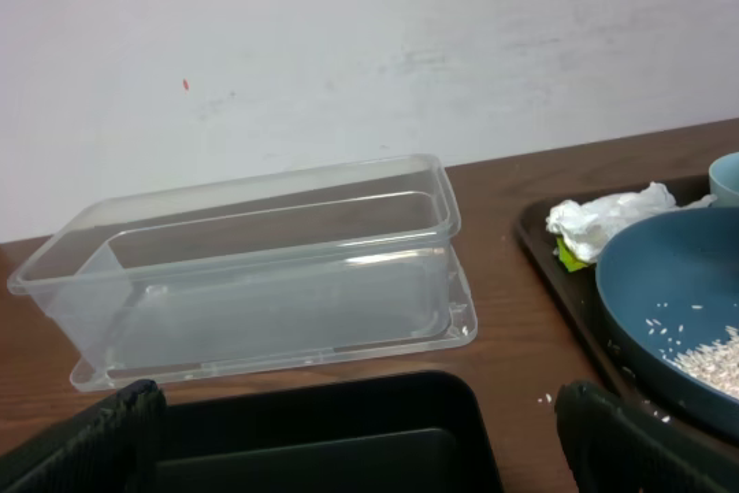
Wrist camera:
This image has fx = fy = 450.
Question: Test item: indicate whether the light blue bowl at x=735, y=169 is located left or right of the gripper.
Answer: right

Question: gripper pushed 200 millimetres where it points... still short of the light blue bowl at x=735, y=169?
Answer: yep

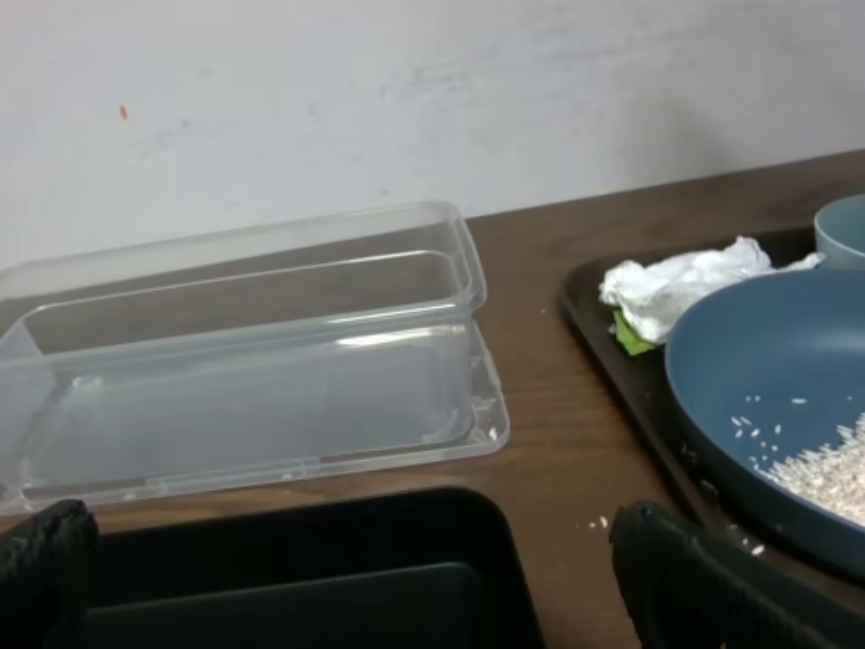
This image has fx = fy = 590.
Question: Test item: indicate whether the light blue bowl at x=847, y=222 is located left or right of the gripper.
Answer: right

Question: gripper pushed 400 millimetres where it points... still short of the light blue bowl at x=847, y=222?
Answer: nope

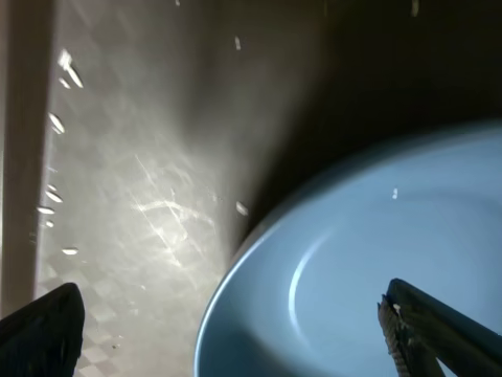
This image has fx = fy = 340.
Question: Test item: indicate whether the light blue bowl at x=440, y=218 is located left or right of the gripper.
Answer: right

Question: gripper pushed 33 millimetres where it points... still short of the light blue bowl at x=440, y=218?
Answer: yep

